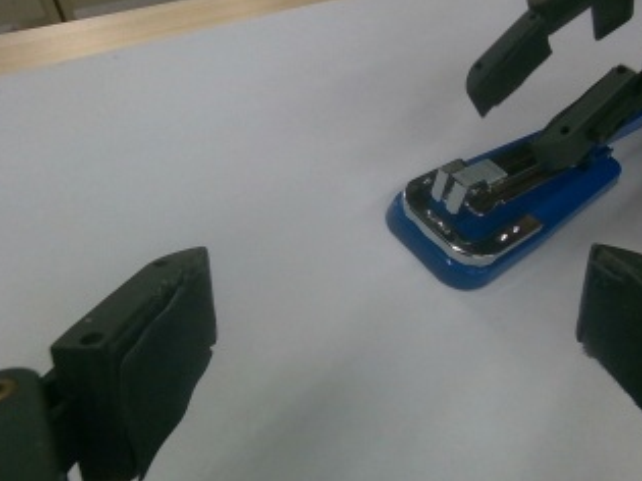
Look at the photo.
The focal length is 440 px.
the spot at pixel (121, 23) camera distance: 36.0 centimeters
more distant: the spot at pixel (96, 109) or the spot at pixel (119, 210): the spot at pixel (96, 109)
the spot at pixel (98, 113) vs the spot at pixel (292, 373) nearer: the spot at pixel (292, 373)
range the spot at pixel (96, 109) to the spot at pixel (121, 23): 14.9 centimeters
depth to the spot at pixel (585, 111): 16.2 centimeters
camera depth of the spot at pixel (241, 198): 21.5 centimeters
